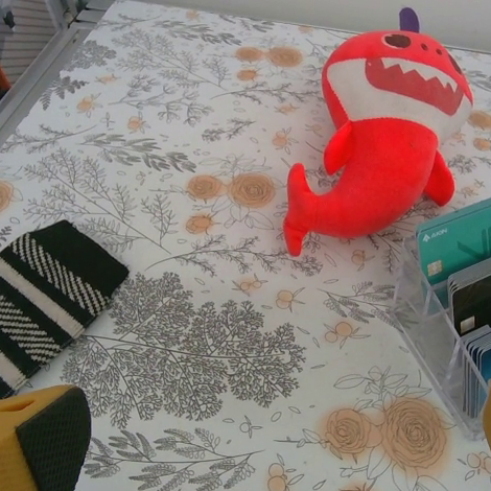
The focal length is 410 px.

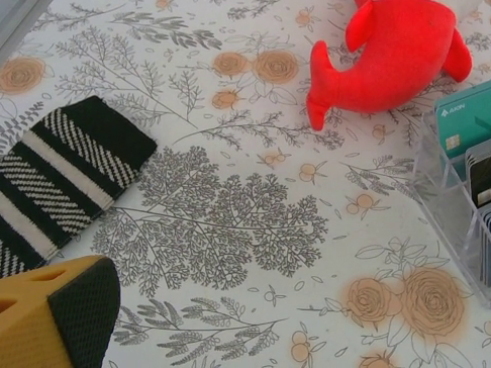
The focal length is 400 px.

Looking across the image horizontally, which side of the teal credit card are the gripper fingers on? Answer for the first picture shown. Left.
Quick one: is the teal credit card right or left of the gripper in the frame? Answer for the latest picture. Right.
